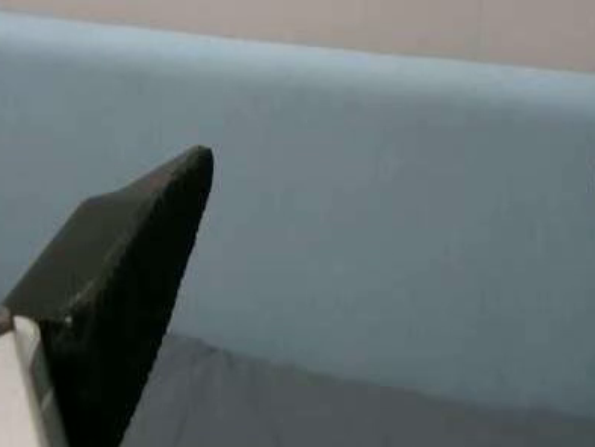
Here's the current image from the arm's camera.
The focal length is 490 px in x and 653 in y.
Q1. Could you estimate how far the spot at <591, 297> is from the camera?
A1. about 37.7 cm

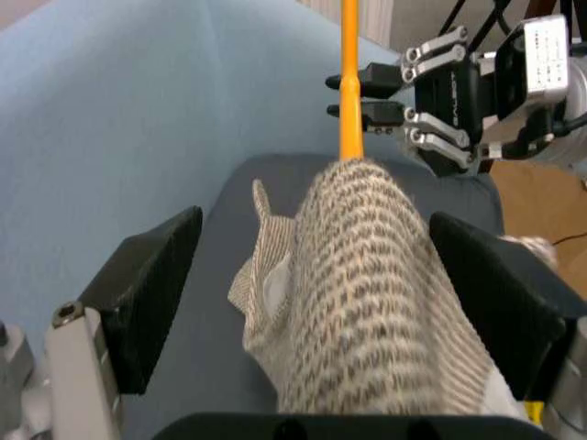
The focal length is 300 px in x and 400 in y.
Q2. Could you estimate how far the spot at <427, 102> is from the camera?
A2. about 28.0 cm

